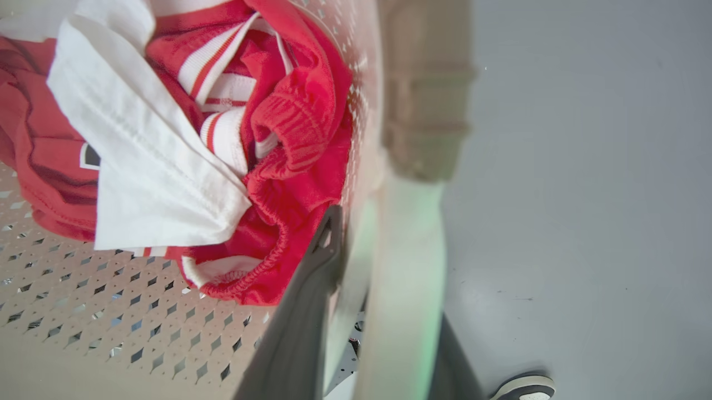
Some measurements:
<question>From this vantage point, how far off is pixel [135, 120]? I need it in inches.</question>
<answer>Looks like 3.9 inches.</answer>
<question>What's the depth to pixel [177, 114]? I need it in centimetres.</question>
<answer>Depth: 10.9 centimetres.</answer>
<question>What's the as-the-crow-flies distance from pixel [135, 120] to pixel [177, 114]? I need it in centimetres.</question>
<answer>Looks like 1.4 centimetres.</answer>
